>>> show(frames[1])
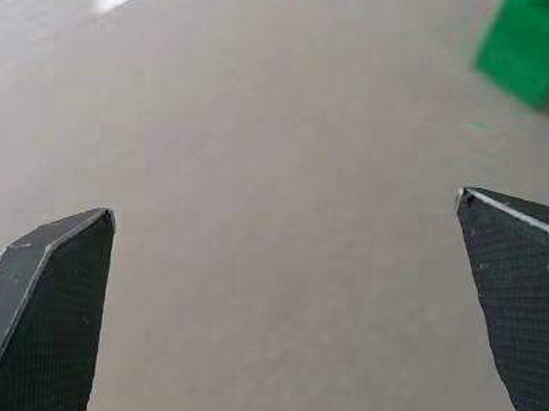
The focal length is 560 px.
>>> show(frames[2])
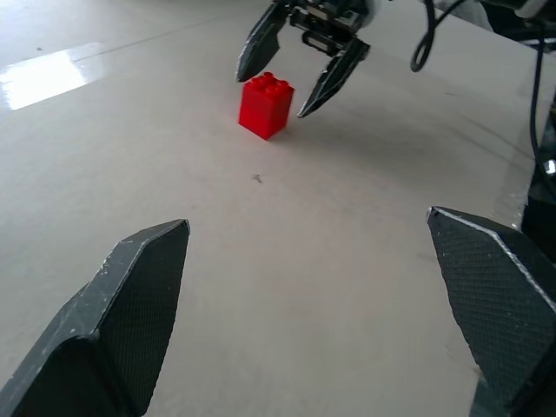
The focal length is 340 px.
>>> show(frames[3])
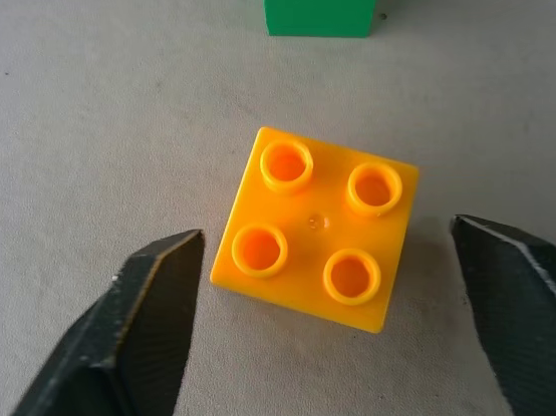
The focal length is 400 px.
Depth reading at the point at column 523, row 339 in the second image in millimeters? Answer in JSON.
{"value_mm": 62}
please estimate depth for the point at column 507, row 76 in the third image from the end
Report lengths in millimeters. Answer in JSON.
{"value_mm": 219}
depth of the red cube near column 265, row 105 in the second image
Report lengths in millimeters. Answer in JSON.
{"value_mm": 254}
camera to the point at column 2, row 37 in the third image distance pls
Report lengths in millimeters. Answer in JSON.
{"value_mm": 125}
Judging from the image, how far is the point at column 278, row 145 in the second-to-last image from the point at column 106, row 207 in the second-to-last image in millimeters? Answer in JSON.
{"value_mm": 127}
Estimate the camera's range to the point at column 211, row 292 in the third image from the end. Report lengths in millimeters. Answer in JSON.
{"value_mm": 173}
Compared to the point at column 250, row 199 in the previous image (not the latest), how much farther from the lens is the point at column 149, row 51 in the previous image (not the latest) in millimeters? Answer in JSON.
{"value_mm": 104}
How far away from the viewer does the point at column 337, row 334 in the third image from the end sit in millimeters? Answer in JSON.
{"value_mm": 169}
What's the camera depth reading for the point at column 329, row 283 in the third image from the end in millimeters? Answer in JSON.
{"value_mm": 178}
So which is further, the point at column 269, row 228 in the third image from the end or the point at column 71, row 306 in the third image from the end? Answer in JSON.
{"value": "point at column 269, row 228 in the third image from the end"}
